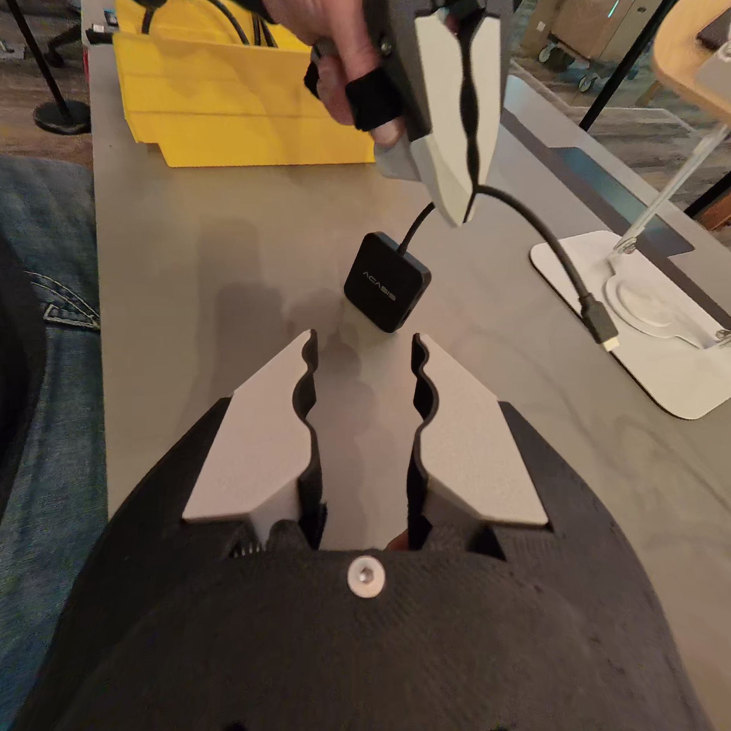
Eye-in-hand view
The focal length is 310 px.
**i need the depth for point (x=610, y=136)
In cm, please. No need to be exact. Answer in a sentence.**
Point (x=610, y=136) has a depth from the camera of 245 cm.

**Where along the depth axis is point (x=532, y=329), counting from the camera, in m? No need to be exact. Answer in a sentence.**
Point (x=532, y=329) lies at roughly 0.30 m from the camera.

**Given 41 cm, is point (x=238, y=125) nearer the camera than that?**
Yep

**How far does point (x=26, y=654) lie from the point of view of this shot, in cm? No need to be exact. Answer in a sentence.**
The distance from the camera to point (x=26, y=654) is 18 cm.

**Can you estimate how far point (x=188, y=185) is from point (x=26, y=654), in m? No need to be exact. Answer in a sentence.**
Point (x=26, y=654) and point (x=188, y=185) are 0.37 m apart.

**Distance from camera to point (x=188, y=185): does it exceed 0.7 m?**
Nope

